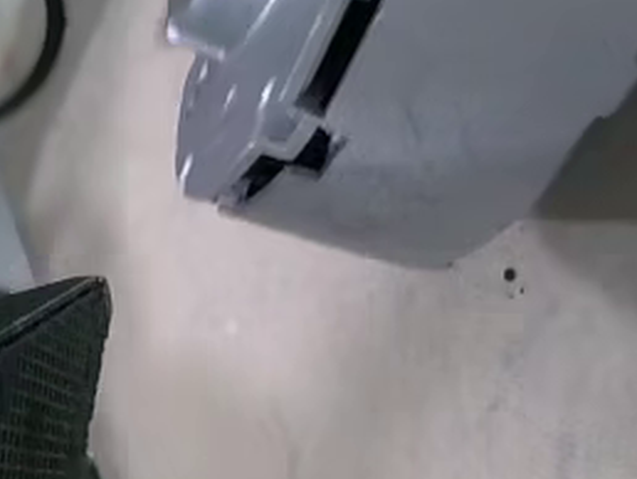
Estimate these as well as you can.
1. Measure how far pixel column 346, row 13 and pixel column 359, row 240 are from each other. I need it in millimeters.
26 millimeters
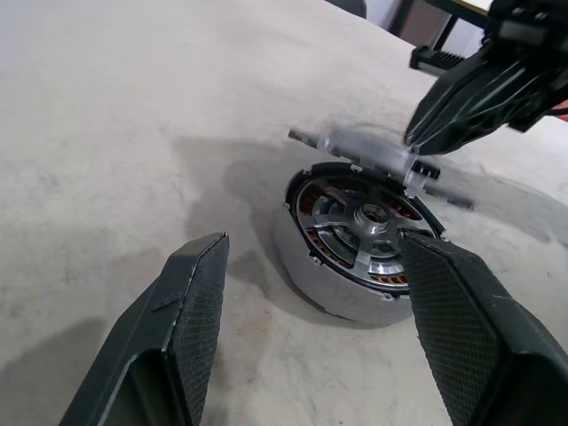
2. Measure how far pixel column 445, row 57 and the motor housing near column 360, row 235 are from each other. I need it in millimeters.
109 millimeters
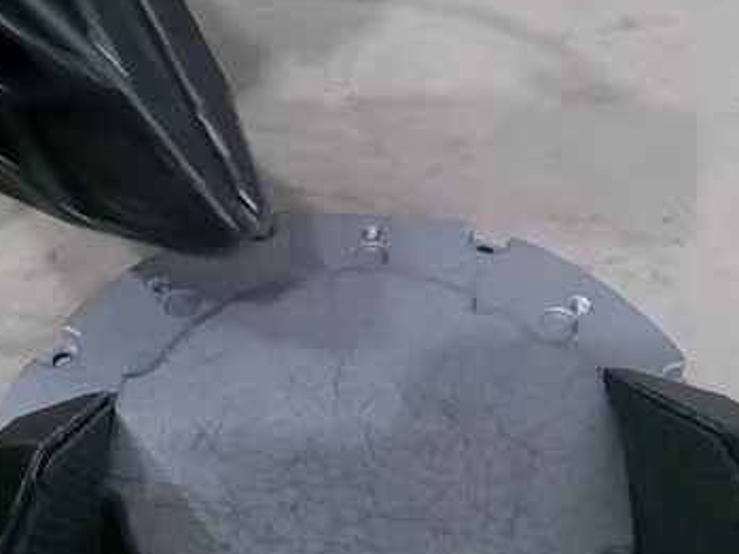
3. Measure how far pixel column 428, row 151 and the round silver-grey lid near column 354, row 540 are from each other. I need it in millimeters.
93 millimeters
